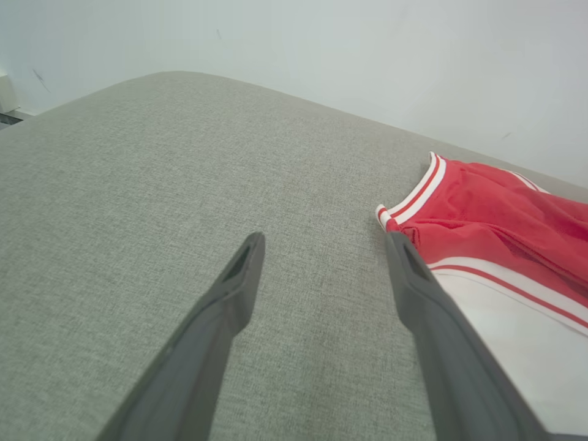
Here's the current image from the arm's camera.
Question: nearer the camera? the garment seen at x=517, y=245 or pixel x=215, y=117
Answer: garment seen at x=517, y=245

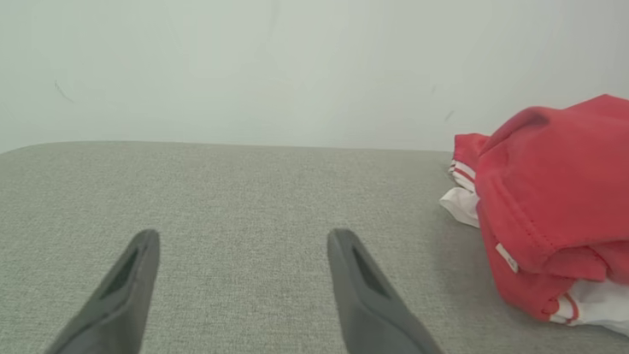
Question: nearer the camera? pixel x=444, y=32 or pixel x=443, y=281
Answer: pixel x=443, y=281

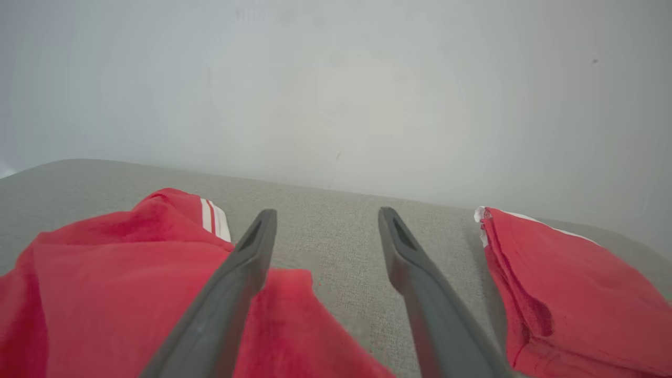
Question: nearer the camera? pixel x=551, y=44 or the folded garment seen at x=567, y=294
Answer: folded garment seen at x=567, y=294

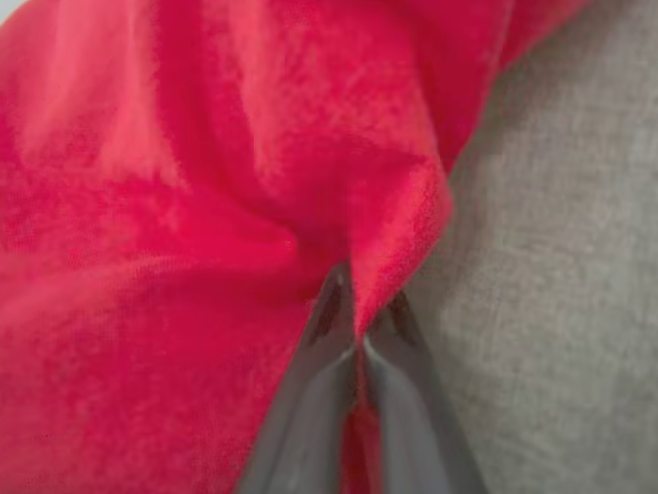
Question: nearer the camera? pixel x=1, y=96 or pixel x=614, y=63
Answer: pixel x=614, y=63

